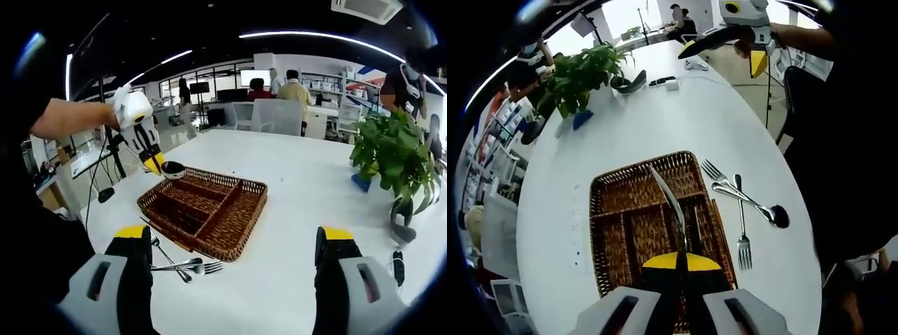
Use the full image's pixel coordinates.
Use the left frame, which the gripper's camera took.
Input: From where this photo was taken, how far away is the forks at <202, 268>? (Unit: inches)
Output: 10.4 inches
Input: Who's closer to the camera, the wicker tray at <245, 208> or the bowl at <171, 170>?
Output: the bowl
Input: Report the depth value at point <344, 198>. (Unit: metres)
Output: 0.406 metres
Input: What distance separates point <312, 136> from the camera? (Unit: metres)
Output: 2.506 metres
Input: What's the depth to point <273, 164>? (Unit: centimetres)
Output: 66.3 centimetres
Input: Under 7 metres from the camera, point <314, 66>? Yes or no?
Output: yes
